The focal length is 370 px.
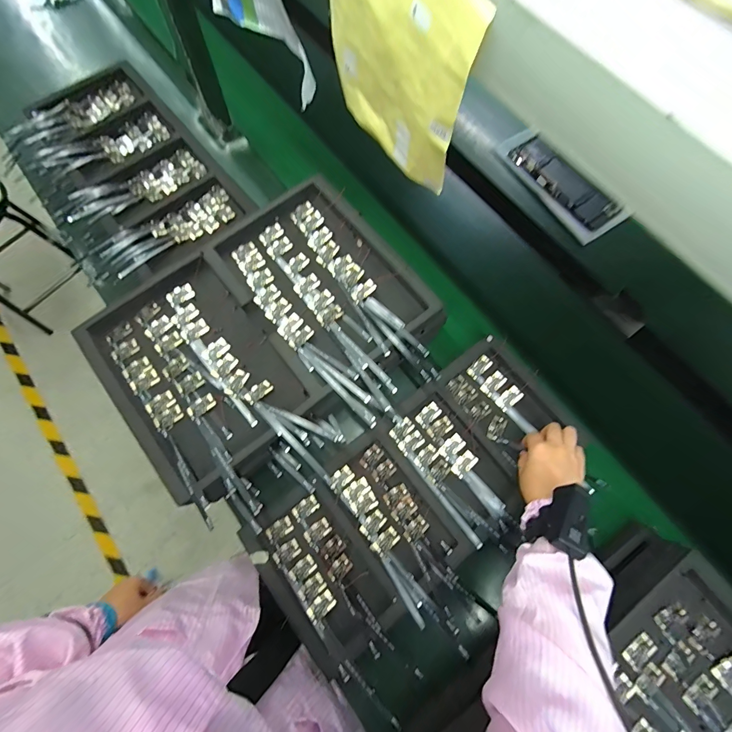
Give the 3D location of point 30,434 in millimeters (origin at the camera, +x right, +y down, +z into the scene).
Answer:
(-1191, 243, 1304)

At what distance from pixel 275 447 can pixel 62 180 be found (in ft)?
2.11

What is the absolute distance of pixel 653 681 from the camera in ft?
1.39

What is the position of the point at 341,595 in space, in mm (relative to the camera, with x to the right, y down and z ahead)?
(-34, 315, 505)

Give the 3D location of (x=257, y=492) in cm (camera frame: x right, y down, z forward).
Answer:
(-15.4, 18.0, 52.3)

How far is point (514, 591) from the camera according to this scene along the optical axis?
0.37 m

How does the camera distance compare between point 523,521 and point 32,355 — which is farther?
point 32,355

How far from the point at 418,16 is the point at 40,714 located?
48.9 centimetres

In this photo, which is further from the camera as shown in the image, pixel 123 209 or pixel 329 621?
pixel 123 209

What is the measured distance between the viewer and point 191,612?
0.44 m

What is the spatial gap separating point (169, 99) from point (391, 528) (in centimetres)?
94.8

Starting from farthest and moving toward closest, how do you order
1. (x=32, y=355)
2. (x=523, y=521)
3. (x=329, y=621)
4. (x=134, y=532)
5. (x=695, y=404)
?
(x=32, y=355), (x=134, y=532), (x=695, y=404), (x=329, y=621), (x=523, y=521)

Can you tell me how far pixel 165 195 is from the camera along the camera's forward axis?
26.42 inches

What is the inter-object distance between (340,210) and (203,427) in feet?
1.24

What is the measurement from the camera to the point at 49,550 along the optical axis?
1.20m

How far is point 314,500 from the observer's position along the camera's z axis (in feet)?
1.79

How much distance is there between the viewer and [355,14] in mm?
307

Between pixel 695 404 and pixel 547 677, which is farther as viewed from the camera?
pixel 695 404

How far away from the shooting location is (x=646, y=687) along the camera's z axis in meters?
0.42

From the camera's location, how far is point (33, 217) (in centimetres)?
116.8

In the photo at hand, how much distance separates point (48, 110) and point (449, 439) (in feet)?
3.17

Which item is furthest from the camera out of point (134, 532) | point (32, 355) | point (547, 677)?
point (32, 355)

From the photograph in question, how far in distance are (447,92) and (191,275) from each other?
0.44 meters
